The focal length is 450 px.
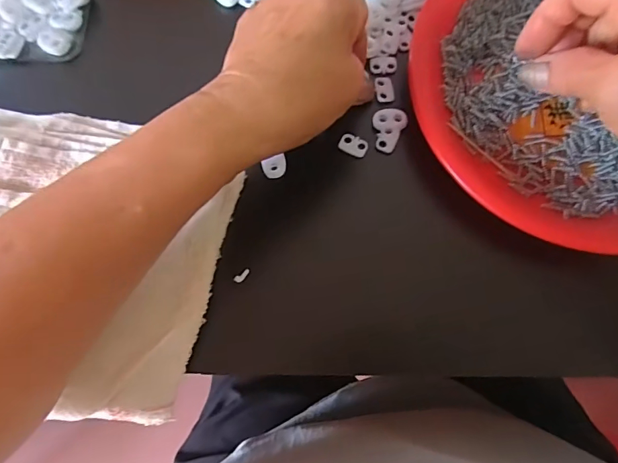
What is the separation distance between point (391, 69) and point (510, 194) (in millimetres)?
120

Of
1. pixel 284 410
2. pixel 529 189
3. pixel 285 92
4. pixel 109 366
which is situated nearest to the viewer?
pixel 285 92

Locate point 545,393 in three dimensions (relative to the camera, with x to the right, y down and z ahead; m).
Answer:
(0.247, 0.169, 0.449)

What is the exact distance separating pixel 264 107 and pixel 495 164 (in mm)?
155

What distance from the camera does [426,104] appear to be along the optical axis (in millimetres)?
278

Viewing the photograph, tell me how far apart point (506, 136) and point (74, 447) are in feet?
3.671

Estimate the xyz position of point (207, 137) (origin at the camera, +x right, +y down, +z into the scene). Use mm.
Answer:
(-46, -43, 208)

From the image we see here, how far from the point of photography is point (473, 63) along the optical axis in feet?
0.996

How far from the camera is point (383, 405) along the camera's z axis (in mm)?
363

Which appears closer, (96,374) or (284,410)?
(96,374)

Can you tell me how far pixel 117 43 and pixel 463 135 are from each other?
27.5 centimetres

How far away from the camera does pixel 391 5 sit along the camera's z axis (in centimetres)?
32.2

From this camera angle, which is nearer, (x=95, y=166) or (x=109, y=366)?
(x=95, y=166)

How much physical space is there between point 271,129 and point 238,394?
0.933 feet

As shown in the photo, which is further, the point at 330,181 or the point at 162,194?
the point at 330,181

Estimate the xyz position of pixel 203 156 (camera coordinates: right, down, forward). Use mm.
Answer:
(-48, -34, 207)

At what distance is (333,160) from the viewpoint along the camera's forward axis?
0.343 meters

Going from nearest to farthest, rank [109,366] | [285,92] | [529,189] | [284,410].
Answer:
[285,92]
[109,366]
[529,189]
[284,410]

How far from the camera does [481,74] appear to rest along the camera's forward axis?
303 mm

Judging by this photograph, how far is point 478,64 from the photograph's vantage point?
0.999ft

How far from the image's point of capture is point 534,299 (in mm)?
316

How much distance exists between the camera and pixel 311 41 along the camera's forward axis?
22.2 centimetres

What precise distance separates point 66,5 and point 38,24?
0.085 ft
